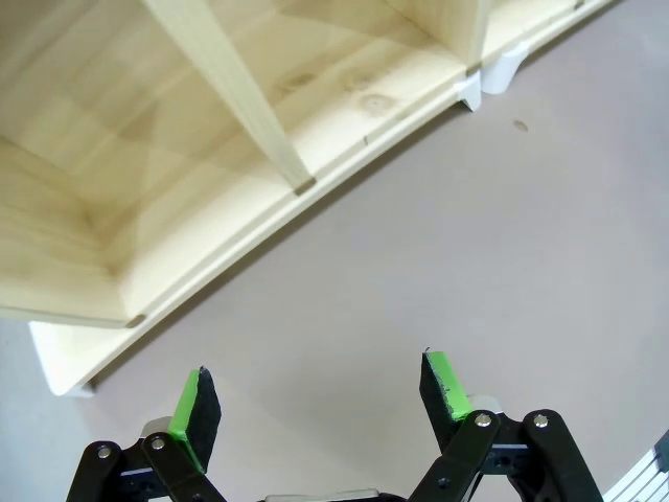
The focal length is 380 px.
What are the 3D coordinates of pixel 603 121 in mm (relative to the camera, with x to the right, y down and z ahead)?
(293, -147, 320)

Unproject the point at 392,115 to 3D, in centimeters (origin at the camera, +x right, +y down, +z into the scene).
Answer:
(4.6, -11.2, 28.5)

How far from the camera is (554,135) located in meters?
0.328

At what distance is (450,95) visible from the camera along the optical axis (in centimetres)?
29.8

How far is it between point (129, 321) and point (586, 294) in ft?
1.364

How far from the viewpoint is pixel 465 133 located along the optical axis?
1.128ft

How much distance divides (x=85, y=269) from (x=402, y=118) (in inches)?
11.58

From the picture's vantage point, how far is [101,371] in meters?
0.369

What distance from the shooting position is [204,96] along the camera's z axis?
1.067ft

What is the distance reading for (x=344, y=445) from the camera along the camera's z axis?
0.311 meters

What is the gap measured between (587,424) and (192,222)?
1.316 ft

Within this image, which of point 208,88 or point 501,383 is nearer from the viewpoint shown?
point 501,383

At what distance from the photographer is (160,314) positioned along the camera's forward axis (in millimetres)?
313

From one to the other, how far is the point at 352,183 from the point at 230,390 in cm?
23.0

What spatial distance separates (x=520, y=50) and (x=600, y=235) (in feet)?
0.638

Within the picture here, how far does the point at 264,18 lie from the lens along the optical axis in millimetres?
328

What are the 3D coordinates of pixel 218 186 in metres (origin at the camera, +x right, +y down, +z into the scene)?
(-0.096, -0.059, 0.304)

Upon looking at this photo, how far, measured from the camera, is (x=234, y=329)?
0.348m

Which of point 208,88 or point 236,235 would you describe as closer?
point 236,235

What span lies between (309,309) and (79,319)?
0.197 m

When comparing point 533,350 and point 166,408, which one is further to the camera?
point 166,408
